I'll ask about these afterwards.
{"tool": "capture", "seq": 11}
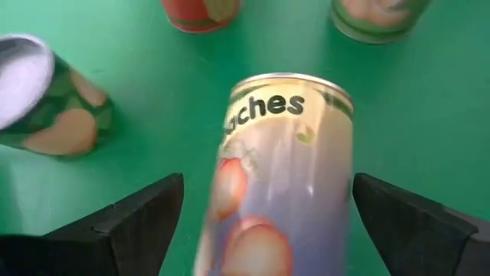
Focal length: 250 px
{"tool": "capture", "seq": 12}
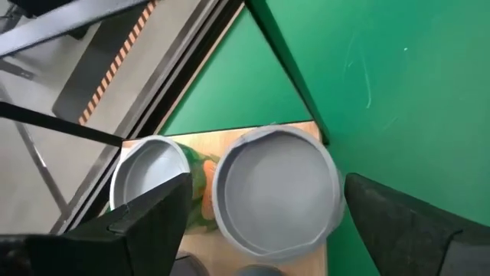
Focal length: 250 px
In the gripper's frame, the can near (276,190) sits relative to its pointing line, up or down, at 0.005 m down.
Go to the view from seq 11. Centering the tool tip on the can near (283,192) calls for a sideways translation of 0.004 m to the right.
